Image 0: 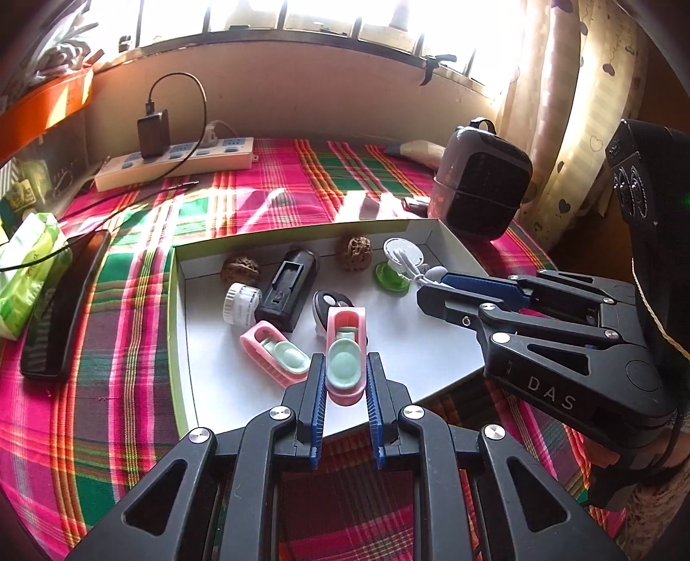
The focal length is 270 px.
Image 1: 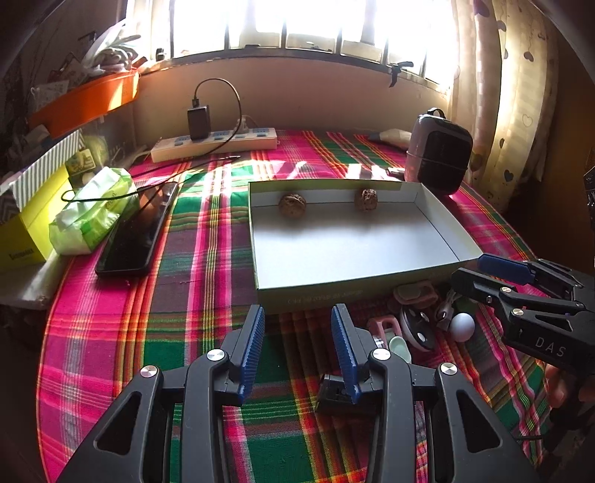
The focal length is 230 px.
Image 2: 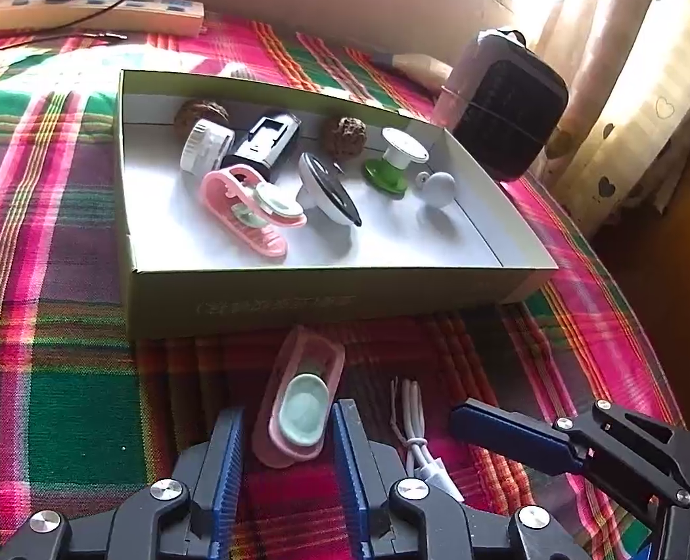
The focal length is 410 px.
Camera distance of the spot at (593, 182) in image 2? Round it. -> 32in
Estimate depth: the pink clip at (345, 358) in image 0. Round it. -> 4in
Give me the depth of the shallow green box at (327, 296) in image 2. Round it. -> 6in
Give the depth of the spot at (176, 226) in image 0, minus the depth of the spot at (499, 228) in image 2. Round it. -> -2in
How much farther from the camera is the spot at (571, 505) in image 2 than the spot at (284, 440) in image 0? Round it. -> 4in
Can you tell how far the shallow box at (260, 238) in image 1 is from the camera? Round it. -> 9in
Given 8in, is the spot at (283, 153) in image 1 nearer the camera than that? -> No
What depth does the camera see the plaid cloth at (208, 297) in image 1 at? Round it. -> 7in
